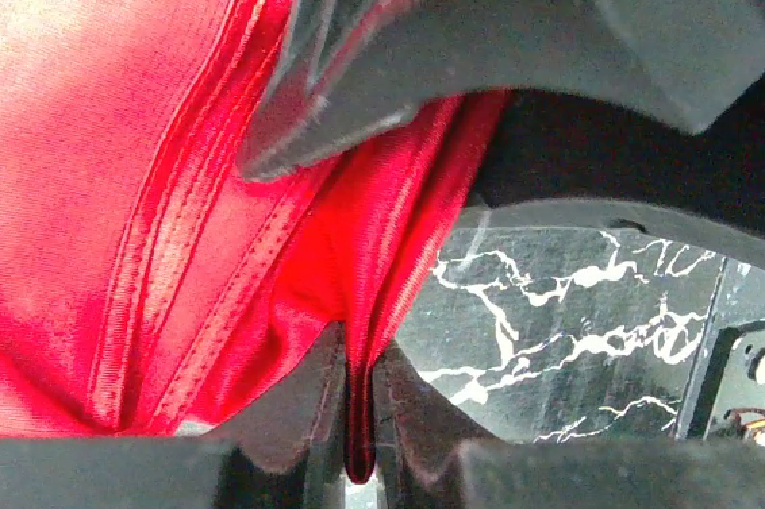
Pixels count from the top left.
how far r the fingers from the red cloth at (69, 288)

around 72mm

